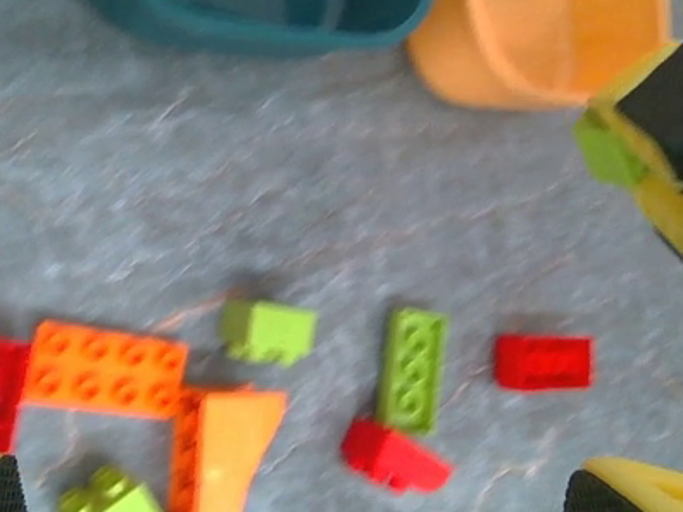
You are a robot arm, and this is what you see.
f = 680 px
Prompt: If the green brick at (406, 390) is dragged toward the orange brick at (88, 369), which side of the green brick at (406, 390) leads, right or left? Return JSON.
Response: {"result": "left"}

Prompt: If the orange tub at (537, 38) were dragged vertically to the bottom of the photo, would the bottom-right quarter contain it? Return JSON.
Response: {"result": "yes"}

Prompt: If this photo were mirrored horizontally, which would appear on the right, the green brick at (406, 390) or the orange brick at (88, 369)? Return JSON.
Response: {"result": "the orange brick"}

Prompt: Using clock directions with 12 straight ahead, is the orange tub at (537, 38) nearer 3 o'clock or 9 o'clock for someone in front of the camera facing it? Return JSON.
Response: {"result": "9 o'clock"}

